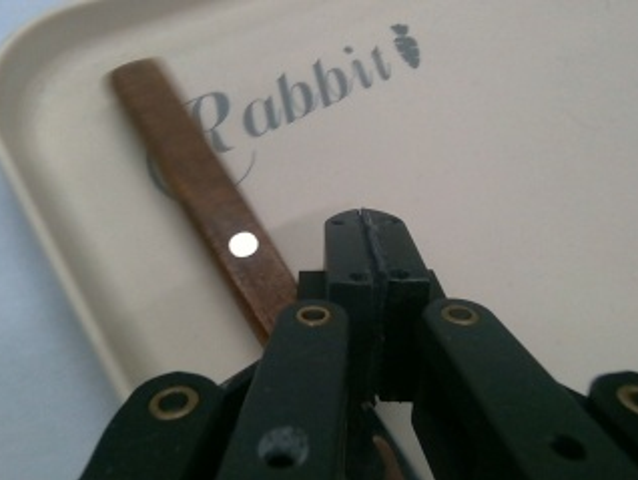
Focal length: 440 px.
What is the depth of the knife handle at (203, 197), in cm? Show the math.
Physical size ≈ 1.4 cm
Opposite edges: (185, 208), (232, 180)
Size in pixels = √((232 − 185)² + (208 − 180)²) = 55 px
Distance from the camera = focal length × physical size / size in pixels = 440 × 1.4 / 55 = 11.2 cm
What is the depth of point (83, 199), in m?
0.110
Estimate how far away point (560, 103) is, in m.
0.151
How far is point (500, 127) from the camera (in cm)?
14.2
